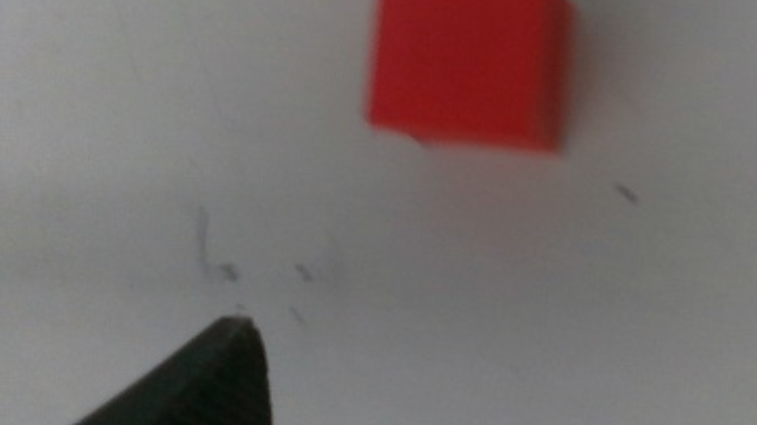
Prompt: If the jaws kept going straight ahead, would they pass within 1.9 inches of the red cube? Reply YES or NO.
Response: YES

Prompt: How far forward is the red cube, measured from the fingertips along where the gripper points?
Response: 6.2 inches

